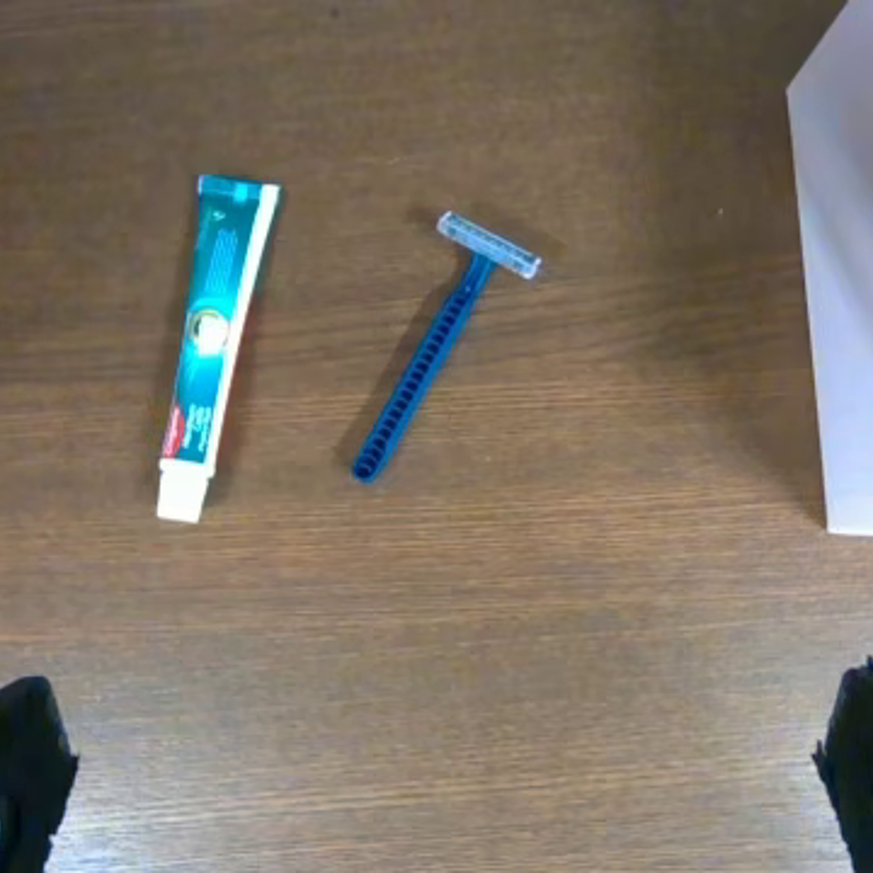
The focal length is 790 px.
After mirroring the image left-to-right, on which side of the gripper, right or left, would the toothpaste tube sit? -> Right
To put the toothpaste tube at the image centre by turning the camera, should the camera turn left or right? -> Left
